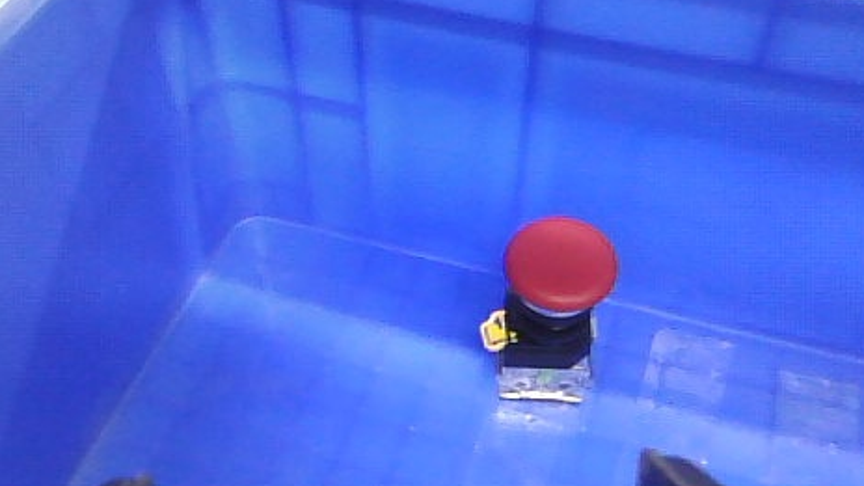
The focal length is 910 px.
| object width the dark red domed button at (559, 259) | 0.037 metres |
